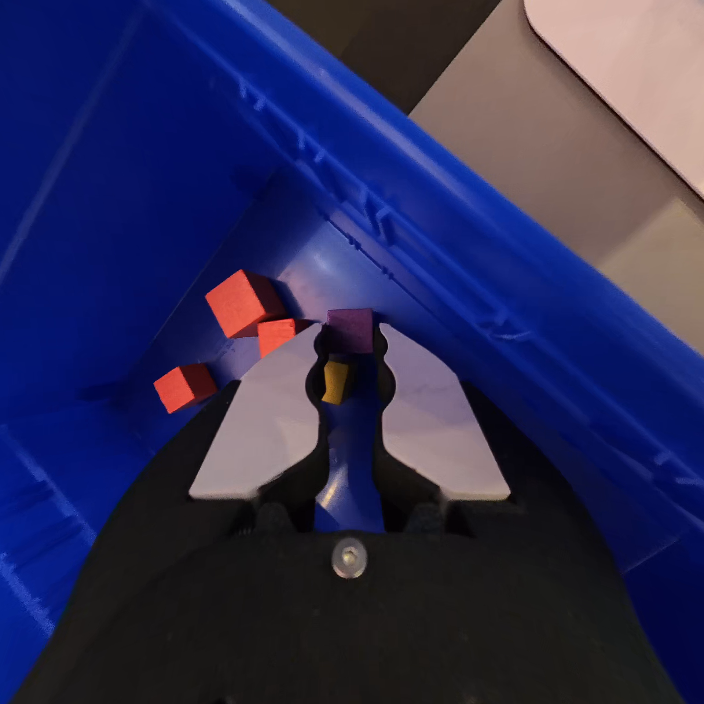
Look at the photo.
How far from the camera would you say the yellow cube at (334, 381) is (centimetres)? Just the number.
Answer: 13.9
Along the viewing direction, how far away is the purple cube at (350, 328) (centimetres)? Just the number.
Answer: 13.1
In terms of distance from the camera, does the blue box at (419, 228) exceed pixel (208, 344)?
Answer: No.
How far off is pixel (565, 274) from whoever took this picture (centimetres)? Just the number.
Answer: 4.6
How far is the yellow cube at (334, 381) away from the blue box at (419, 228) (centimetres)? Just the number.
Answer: 8.4
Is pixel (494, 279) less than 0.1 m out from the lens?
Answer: Yes.
